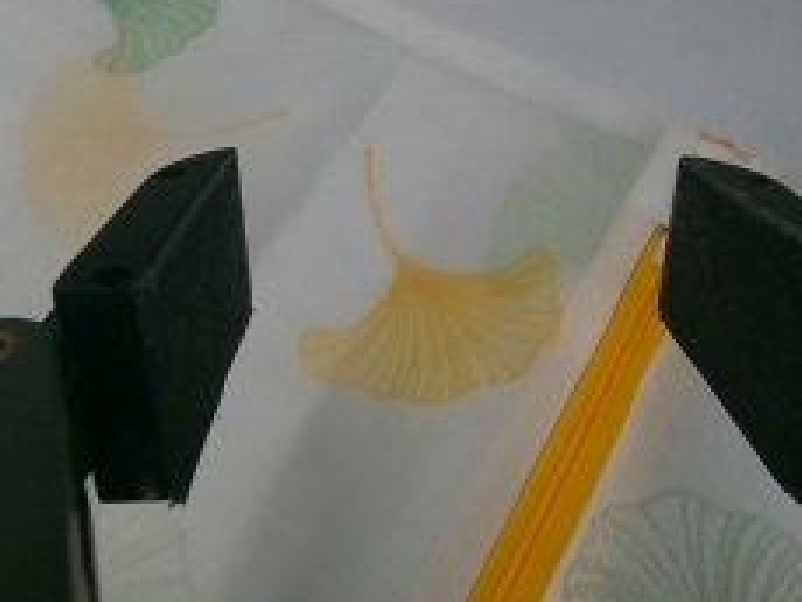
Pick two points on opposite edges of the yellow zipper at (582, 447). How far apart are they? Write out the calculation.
Physical size: about 1.1 cm
Edge pixels: (552, 433), (606, 459)
Apparent size = sqrt((606 - 552)^2 + (459 - 433)^2) = 60 px
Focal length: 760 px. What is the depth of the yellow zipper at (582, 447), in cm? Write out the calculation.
Distance = focal length * physical size / apparent size = 760 * 1.1 / 60 = 13.9 cm
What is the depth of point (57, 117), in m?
0.18
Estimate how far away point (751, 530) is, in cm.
14.0
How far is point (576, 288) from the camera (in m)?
0.16
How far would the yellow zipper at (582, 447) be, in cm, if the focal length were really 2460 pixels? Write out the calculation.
Distance = focal length * physical size / apparent size = 2460 * 1.1 / 60 = 45.1 cm
